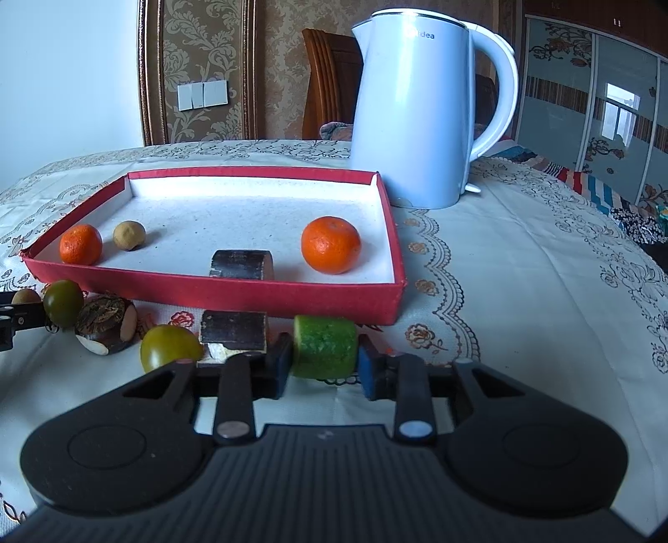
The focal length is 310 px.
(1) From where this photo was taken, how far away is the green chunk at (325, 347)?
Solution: 4.9in
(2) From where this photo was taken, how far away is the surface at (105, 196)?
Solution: 11.6in
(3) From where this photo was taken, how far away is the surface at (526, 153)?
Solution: 62.9in
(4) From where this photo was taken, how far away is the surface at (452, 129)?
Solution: 11.9in
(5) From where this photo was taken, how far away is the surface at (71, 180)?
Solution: 17.4in
